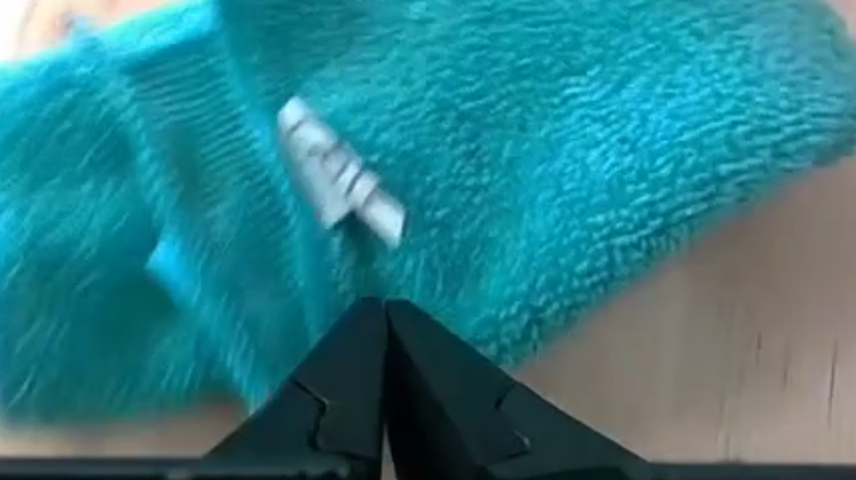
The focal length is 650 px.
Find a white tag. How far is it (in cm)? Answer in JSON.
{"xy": [340, 187], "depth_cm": 12.2}
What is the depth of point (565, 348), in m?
0.12
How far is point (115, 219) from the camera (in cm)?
12.4
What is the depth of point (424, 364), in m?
0.08
